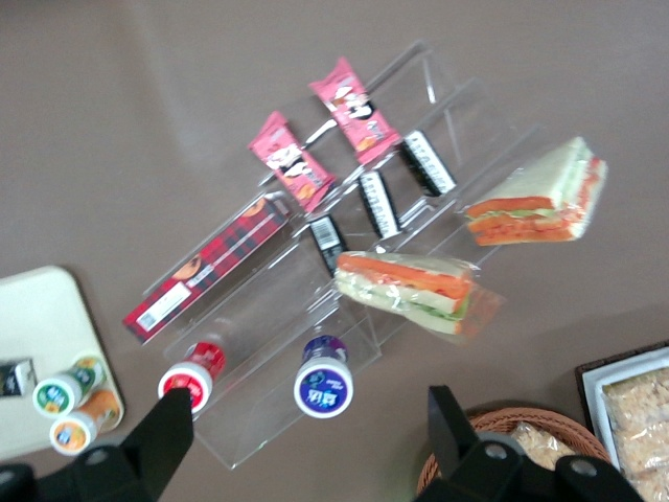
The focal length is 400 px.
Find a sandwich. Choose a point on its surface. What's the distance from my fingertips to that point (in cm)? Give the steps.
Where the fingertips would meet: at (313, 390), depth ≈ 15.5 cm
Sandwich: at (545, 203), depth ≈ 33.1 cm
Forward = object depth − fingertip depth = 33.1 − 15.5 = 17.6 cm
Right of the fingertips ≈ 18.0 cm
Down from the fingertips ≈ -9.3 cm
Distance = √(forward² + right² + down²) = √(17.6² + 18.0² + (-9.3)²) = 26.8 cm
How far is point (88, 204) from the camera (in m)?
0.58
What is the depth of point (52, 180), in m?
0.57
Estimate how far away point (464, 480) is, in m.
0.08
